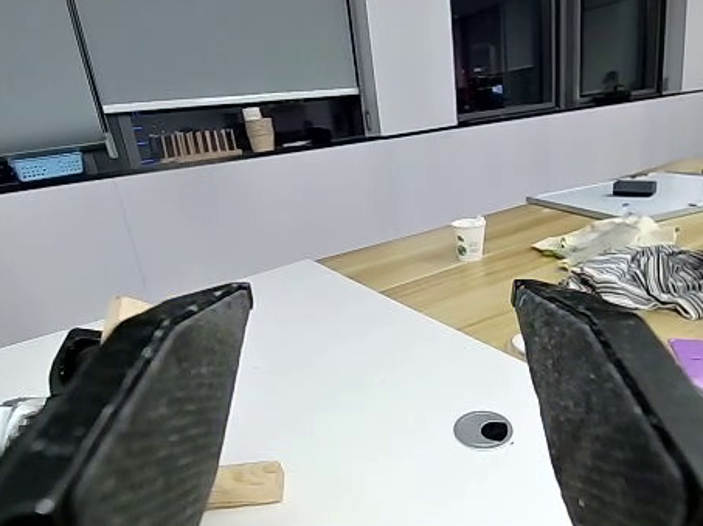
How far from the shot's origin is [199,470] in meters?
0.076

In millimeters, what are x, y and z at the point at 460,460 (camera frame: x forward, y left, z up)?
(436, -103, -187)

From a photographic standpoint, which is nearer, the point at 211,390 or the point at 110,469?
the point at 110,469

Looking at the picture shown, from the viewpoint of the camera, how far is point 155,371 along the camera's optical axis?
6.5 centimetres

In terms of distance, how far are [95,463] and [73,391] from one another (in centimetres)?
1.1

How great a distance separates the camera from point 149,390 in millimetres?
64

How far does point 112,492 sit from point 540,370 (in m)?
0.070

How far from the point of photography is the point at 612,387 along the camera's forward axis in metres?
0.060

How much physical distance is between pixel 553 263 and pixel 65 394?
1.007 meters

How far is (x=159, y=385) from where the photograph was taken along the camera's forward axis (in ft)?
0.215

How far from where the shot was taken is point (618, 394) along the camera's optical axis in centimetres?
5.9

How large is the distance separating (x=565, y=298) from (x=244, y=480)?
1.417ft

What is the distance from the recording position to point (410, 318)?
2.324 feet

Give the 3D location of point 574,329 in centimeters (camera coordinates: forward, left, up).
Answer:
(7.1, -3.5, -1.0)

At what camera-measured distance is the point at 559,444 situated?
7.7cm

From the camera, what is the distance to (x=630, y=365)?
0.198 ft

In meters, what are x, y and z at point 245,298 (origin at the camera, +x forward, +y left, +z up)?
(0.101, 0.022, -0.008)
